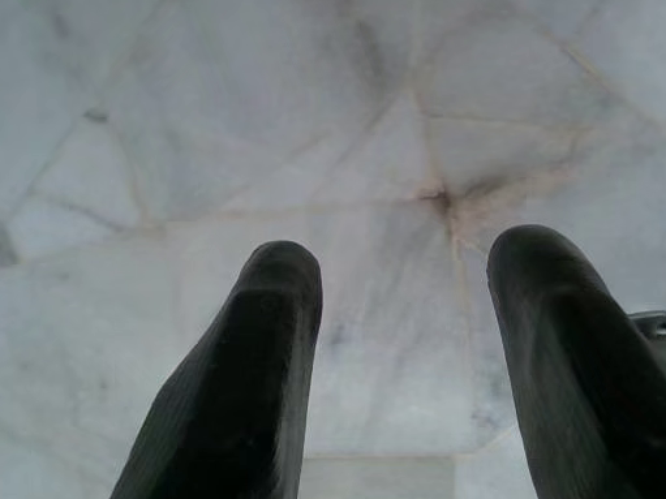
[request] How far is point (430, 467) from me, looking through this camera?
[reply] 0.662 meters
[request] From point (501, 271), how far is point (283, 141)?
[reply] 0.612 meters
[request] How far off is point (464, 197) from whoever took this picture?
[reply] 0.629 meters
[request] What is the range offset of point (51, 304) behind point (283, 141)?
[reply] 0.148 meters
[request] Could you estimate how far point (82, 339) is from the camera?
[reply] 0.818 meters
